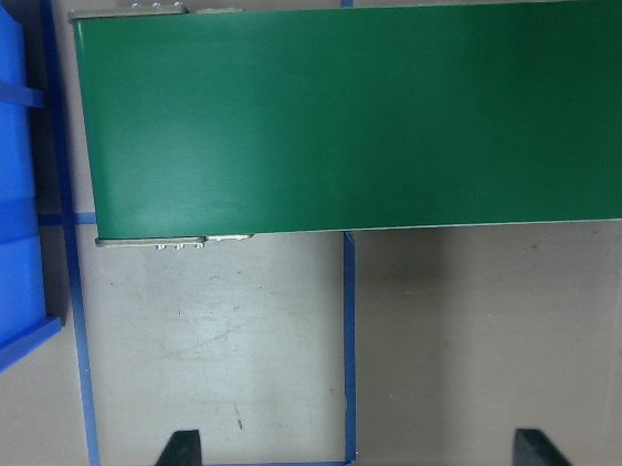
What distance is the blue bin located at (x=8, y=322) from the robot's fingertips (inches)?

13.4 inches

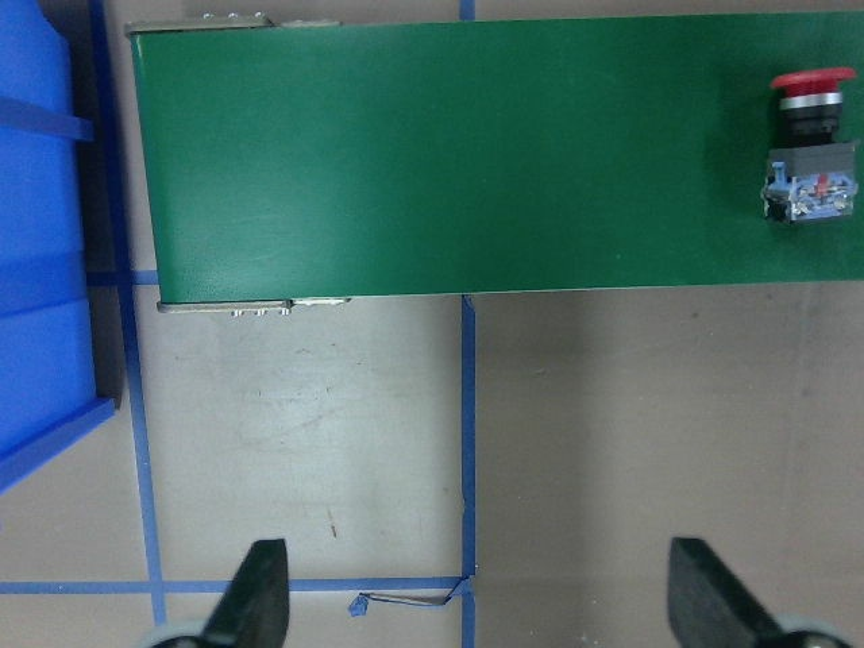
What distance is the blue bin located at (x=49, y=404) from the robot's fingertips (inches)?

13.3 inches

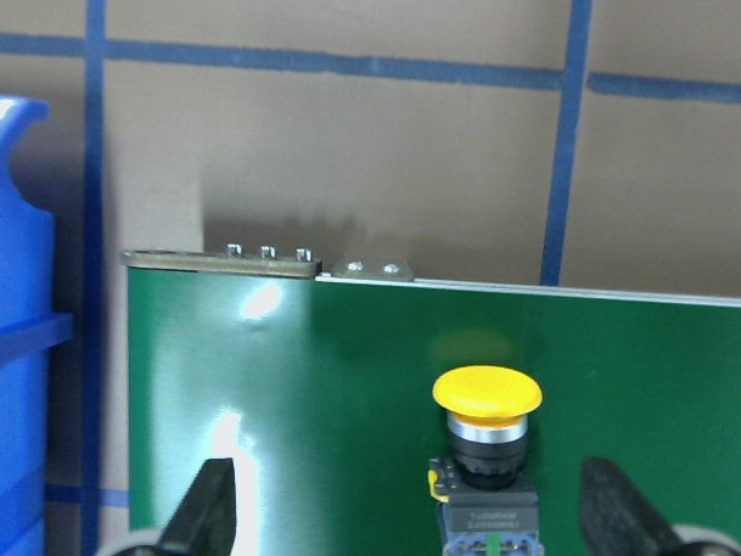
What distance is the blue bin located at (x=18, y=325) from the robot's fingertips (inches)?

8.1 inches

